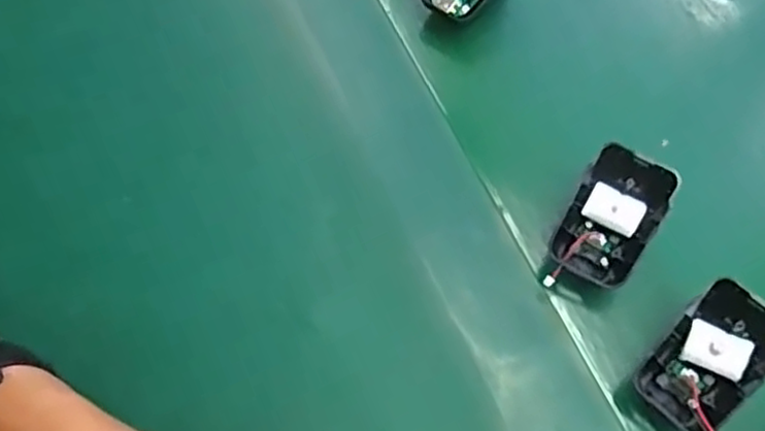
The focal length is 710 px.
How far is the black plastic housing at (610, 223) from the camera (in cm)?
36.8
